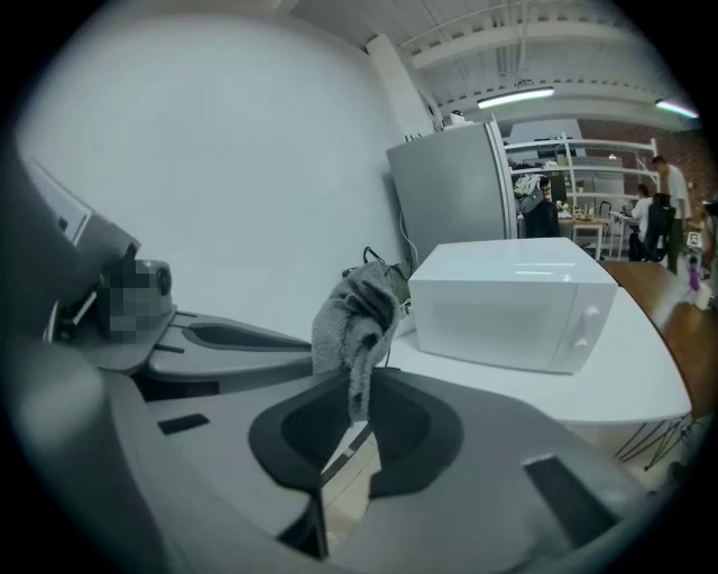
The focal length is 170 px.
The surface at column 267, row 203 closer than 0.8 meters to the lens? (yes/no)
Yes.
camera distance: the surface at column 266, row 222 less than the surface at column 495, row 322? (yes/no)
No.
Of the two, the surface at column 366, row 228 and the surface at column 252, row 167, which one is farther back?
The surface at column 366, row 228.
